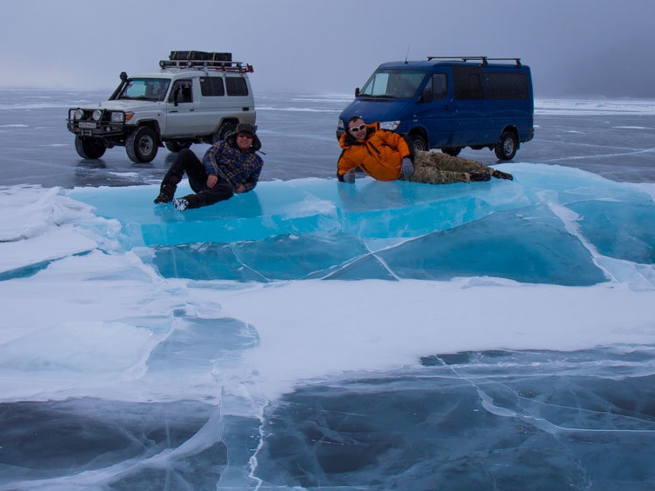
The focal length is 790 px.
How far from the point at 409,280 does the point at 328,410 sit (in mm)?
2907

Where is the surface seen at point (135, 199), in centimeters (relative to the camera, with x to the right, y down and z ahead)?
(-224, -54, 917)

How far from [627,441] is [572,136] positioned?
21407mm

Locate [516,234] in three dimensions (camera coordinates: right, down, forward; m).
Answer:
(1.95, -0.12, 8.15)

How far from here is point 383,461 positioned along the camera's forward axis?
161 inches

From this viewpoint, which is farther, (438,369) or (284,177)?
(284,177)

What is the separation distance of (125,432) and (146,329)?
1.63 m

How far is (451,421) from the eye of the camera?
4662 mm

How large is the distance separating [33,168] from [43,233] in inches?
285

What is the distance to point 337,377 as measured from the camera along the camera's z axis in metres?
5.32

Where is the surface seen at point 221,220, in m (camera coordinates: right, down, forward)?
(-1.06, -0.25, 7.86)

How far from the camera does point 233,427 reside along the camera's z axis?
177 inches

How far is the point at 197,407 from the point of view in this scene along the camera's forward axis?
4.75 metres

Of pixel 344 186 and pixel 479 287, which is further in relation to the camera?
pixel 344 186

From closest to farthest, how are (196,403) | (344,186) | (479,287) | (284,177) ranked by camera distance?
(196,403), (479,287), (344,186), (284,177)

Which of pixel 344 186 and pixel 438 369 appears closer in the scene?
pixel 438 369

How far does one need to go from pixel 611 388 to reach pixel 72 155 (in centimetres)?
1466

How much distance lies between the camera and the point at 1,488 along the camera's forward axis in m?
3.71

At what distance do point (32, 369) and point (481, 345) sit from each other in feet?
10.7

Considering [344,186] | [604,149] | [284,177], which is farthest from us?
[604,149]

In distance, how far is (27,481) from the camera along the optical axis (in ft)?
12.4

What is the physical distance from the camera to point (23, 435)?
14.0 feet

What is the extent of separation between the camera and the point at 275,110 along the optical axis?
4053cm
